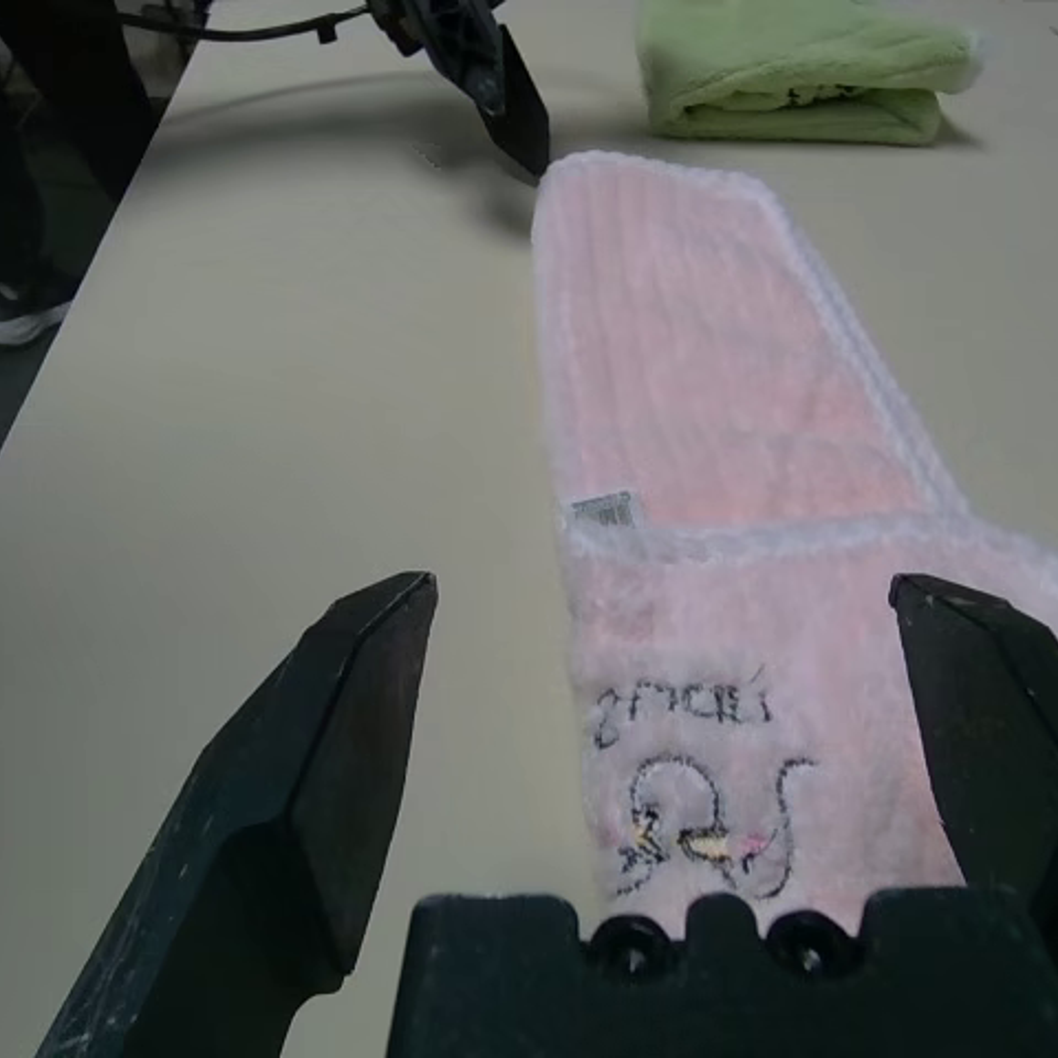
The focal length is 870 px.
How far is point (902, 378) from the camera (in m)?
0.310
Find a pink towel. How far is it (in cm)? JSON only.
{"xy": [750, 452], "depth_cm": 26.3}
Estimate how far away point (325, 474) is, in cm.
25.7
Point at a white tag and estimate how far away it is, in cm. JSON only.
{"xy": [609, 508], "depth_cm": 23.5}
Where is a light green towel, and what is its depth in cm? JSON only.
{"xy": [849, 71], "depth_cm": 44.0}
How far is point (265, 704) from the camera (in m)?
0.088
